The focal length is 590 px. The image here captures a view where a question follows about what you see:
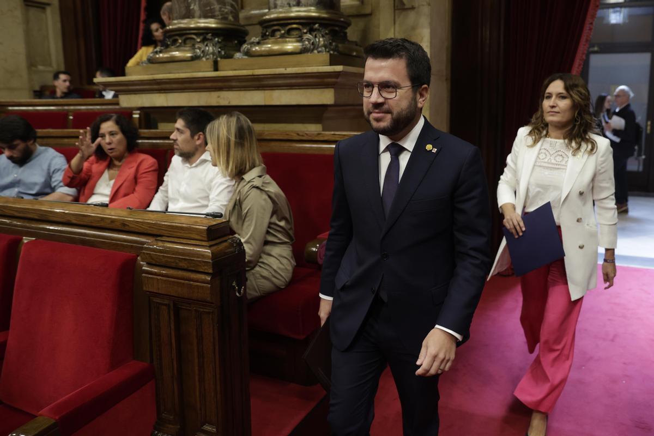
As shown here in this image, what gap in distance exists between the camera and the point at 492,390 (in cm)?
296

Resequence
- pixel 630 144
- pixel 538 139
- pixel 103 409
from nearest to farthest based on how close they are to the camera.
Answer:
pixel 103 409 < pixel 538 139 < pixel 630 144

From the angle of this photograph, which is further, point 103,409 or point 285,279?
point 285,279

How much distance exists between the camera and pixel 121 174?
375 centimetres

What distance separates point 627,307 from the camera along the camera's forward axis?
161 inches

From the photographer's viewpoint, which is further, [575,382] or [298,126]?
[298,126]

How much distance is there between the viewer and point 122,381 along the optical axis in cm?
173

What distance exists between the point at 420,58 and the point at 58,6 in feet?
29.5

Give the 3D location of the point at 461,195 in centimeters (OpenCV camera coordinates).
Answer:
(37, -6, 162)

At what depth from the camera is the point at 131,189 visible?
12.3 ft

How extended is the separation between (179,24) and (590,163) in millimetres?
3178

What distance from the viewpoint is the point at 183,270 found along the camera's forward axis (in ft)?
5.82

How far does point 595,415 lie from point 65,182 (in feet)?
11.2

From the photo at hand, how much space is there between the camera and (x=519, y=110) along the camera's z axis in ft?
14.9

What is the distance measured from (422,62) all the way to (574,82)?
1237 mm

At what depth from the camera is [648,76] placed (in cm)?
925

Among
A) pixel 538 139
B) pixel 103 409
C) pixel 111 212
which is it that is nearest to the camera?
pixel 103 409

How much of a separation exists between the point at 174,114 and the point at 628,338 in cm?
356

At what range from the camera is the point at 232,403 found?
1.89m

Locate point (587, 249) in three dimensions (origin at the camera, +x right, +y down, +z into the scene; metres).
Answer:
(1.12, 0.14, 2.53)

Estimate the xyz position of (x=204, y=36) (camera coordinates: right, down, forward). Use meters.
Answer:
(-0.91, -1.34, 4.35)

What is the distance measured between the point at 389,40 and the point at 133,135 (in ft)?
8.68

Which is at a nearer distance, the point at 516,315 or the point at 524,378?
the point at 524,378
